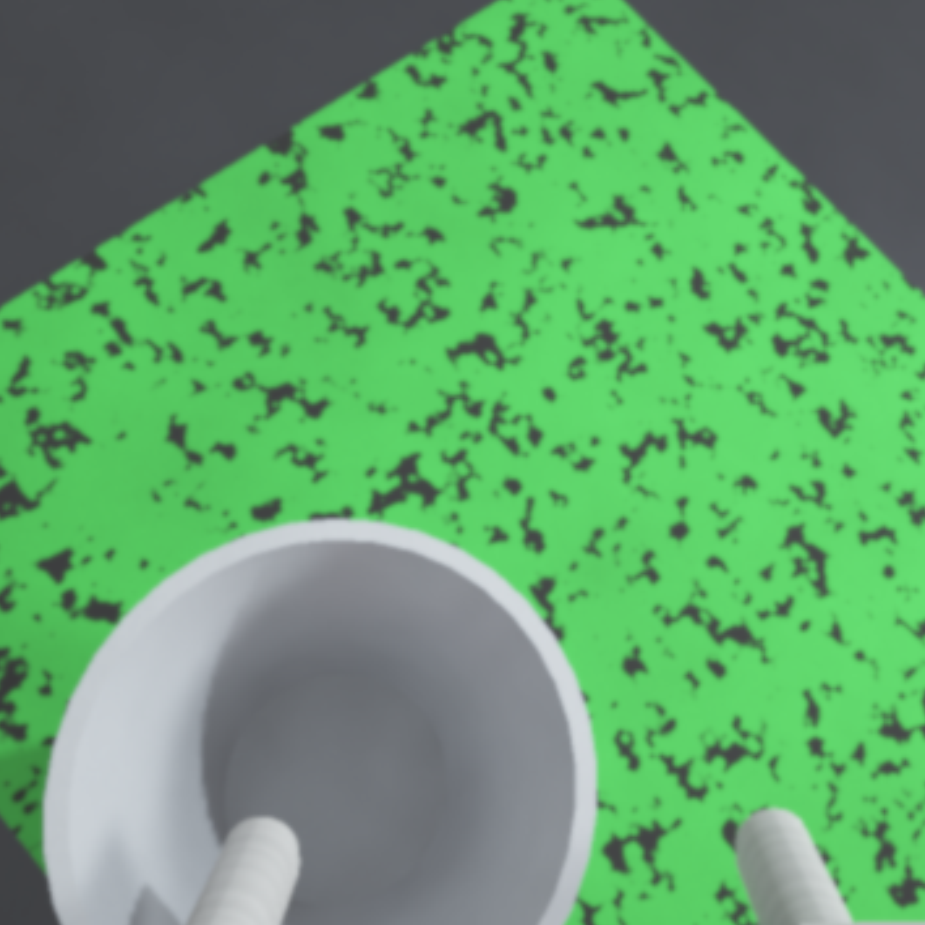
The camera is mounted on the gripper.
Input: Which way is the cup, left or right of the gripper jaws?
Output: left
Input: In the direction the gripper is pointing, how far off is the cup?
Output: 7.0 centimeters
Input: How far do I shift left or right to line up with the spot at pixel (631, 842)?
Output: right: 2.6 centimeters
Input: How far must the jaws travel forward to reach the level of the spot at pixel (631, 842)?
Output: 7.4 centimeters
